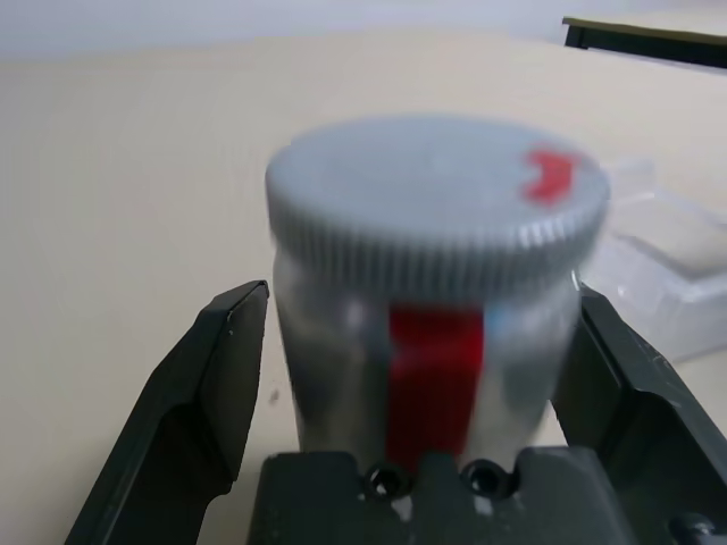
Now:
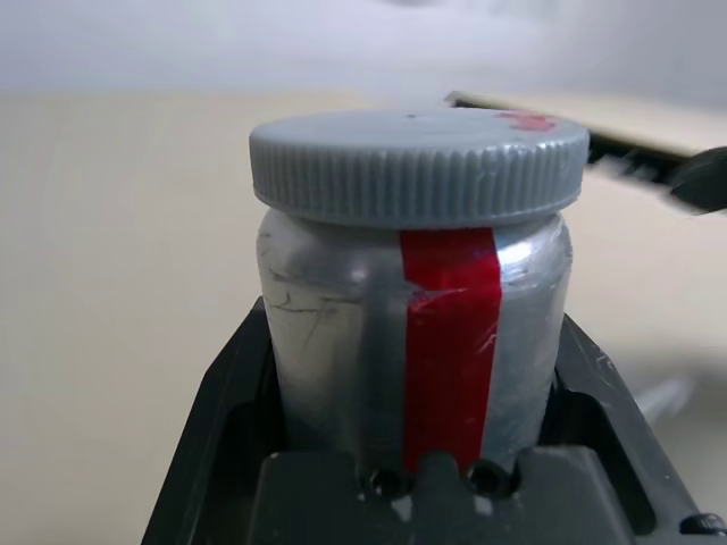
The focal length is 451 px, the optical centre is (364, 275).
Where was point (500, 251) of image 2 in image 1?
moved
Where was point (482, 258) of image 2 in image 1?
moved
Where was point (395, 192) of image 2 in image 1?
moved
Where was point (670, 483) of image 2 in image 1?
on the gripper
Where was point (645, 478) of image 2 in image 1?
on the gripper
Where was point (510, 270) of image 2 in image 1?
moved
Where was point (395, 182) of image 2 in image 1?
moved
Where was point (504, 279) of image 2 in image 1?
moved
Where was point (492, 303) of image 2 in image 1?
on the gripper
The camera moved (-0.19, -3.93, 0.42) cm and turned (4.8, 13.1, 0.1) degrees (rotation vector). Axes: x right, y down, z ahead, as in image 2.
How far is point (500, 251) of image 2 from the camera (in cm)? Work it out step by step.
Match in image 1: it moved, so can't triangulate
Depth ~ 6.6 cm
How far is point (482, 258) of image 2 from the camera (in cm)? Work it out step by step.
Match in image 1: it moved, so can't triangulate
Depth ~ 6.5 cm
